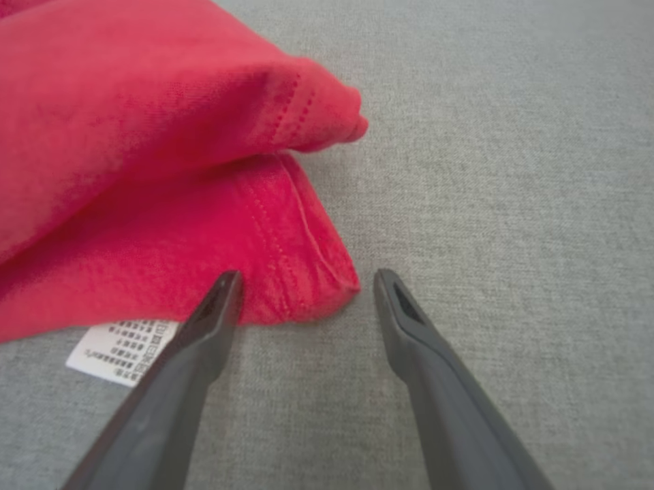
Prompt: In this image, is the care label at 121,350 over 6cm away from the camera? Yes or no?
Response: Yes.

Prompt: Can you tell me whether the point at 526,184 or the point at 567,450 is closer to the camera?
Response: The point at 567,450.

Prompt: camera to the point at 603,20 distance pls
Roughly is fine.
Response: About 22cm.

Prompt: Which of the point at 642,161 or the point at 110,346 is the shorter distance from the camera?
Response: The point at 110,346.

